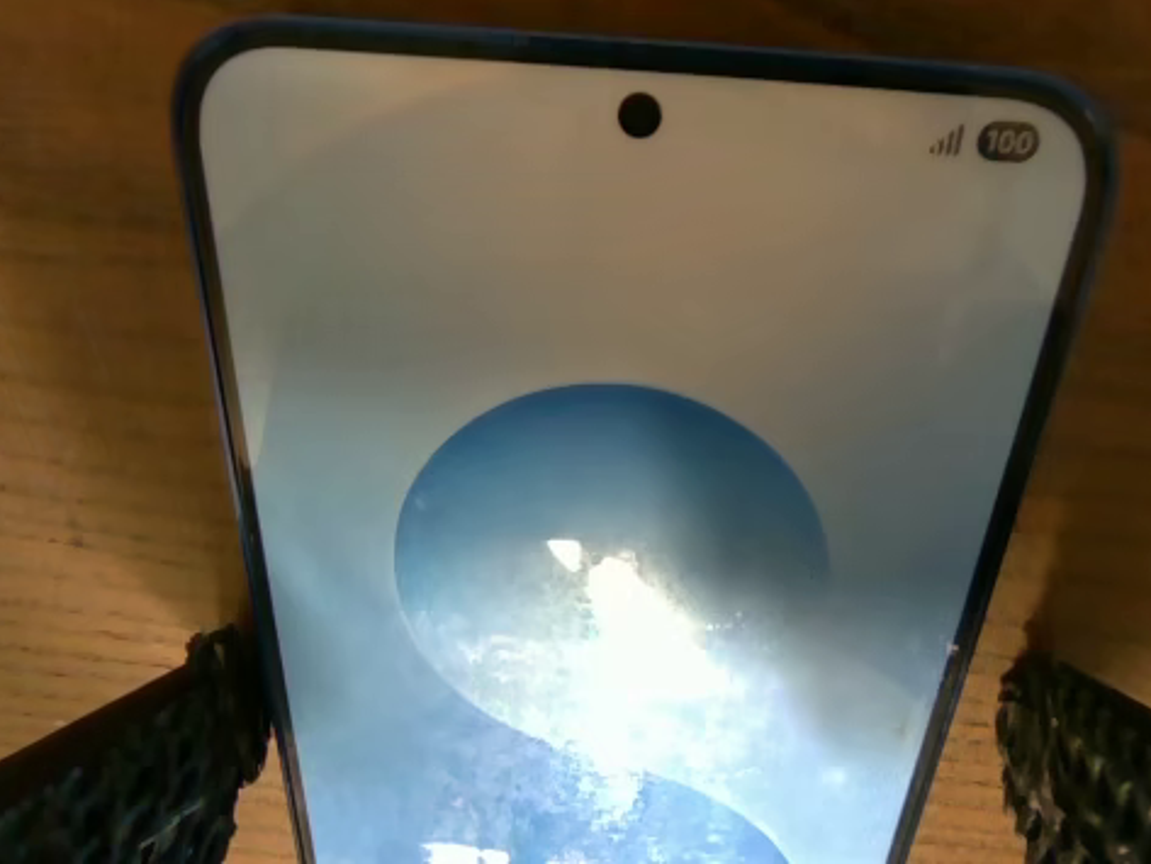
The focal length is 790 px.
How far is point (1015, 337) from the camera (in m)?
0.067
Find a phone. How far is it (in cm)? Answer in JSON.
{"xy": [641, 290], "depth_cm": 6.7}
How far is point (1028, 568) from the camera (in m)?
0.087
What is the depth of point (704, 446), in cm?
7.3
